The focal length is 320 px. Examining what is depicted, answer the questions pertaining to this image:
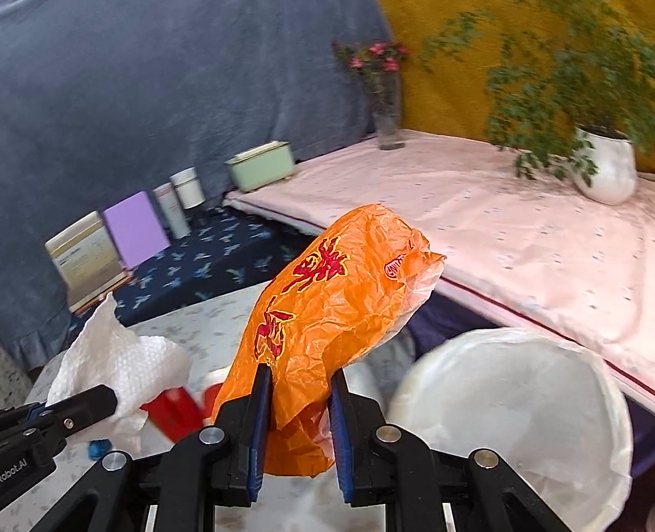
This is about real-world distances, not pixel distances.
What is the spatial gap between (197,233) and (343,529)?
973 millimetres

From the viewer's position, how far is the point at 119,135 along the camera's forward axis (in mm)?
793

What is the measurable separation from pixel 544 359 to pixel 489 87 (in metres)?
0.473

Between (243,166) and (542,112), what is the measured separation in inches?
30.92

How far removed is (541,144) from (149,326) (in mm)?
801

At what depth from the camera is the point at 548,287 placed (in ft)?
1.036

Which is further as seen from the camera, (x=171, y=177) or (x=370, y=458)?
(x=171, y=177)

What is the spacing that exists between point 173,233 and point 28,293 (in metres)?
0.548

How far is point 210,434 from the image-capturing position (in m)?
0.071

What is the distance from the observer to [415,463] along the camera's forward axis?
0.206 ft

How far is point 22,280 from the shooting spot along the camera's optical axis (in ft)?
2.185

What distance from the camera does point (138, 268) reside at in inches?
33.64

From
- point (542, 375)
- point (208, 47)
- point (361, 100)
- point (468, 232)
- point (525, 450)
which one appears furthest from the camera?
point (361, 100)

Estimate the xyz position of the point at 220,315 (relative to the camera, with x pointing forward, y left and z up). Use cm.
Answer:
(48.9, 17.0, -7.8)

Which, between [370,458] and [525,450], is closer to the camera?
[370,458]

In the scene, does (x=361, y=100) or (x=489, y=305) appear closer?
(x=489, y=305)

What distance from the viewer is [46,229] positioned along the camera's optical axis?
0.719 meters

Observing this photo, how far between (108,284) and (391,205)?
0.776 meters

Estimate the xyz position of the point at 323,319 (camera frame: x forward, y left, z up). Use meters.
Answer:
(0.112, 0.001, -0.019)

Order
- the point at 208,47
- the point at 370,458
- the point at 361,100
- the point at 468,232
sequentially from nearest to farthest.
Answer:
the point at 370,458, the point at 468,232, the point at 208,47, the point at 361,100

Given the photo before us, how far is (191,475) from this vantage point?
5.5 cm

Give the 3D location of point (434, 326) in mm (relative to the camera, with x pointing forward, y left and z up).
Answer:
(706, -248, -134)

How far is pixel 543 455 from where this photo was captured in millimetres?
300
